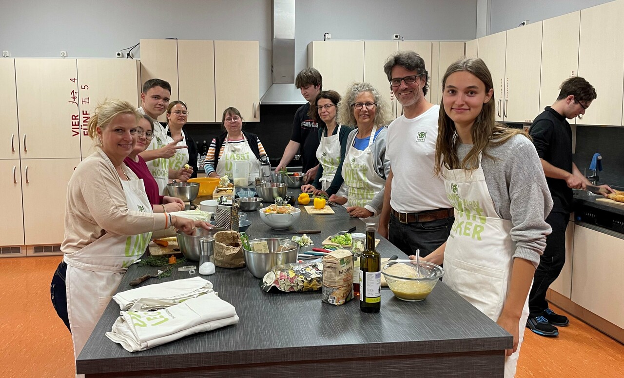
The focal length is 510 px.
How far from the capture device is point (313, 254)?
2.02m

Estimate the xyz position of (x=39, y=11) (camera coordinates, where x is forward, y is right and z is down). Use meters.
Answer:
(5.70, -3.03, -1.97)

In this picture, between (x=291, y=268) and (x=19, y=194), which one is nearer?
(x=291, y=268)

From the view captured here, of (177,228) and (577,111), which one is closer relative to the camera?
(177,228)

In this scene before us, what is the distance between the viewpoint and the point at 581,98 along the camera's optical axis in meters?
3.48

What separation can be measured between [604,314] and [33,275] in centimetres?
485

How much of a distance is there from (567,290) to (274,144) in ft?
12.0

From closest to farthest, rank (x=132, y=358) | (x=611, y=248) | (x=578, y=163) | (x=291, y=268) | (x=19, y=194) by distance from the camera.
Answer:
(x=132, y=358), (x=291, y=268), (x=611, y=248), (x=578, y=163), (x=19, y=194)

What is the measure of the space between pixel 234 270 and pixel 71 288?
0.68 meters

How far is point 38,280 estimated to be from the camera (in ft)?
15.6

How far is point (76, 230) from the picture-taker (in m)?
2.02

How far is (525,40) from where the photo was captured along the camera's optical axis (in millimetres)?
4566

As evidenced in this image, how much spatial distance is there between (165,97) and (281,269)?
2579mm

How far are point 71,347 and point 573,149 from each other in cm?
434

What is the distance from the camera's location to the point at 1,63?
17.1 ft

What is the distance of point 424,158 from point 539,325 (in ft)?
5.93

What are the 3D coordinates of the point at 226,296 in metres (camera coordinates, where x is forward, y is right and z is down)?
(1.64, -0.27, 0.34)

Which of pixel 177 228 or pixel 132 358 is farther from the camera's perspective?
pixel 177 228

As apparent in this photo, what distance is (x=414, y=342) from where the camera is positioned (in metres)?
1.33

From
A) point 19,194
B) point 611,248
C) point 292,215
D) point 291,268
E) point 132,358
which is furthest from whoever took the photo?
point 19,194

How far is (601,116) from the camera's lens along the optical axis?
373 cm

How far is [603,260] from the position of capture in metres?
3.46

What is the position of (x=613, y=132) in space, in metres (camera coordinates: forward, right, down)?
(4.14, 2.43, -0.46)
